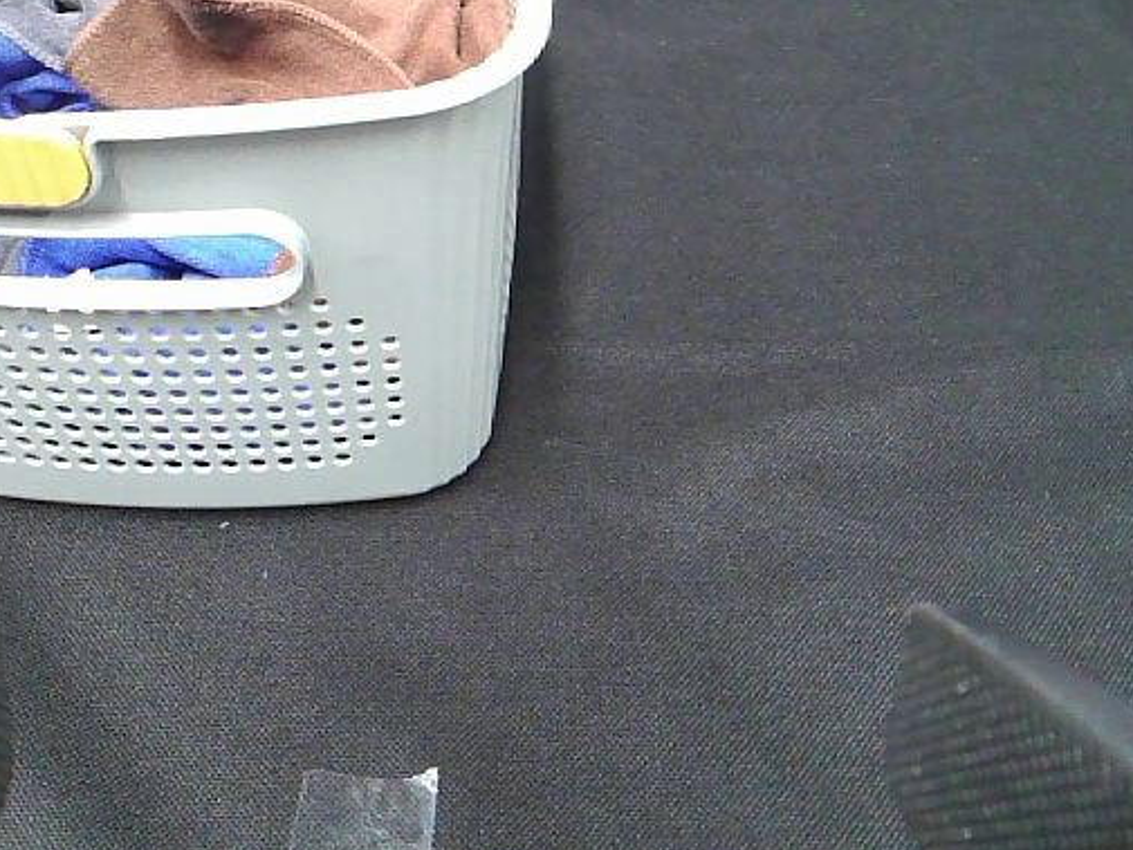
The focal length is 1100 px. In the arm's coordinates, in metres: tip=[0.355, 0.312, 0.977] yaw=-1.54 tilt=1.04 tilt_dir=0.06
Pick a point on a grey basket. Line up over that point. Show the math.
Grey basket: pixel (413, 339)
Going straight down, the gripper lands: below the image
Error right in the image ≈ -0.015 m
Error up in the image ≈ 0.191 m
Image right, in the arm's axes = (cos(yaw), sin(yaw)) = (cos(-1.54), sin(-1.54)) = (0.031, -1.000)
Image up, in the arm's axes = (-sin(yaw), cos(yaw)) = (1.000, 0.031)
Move = error right * image right + error up * image up = -0.015 * (0.031, -1.000) + 0.191 * (1.000, 0.031) = (0.191, 0.021) m
Target = tip + move = (0.355, 0.312) + (0.191, 0.021) = (0.546, 0.333) m
Distance to move = sqrt(0.191^2 + 0.021^2) = 0.192 m
Lined up already (within 0.02 m)? 0.192 >= 0.02, so no
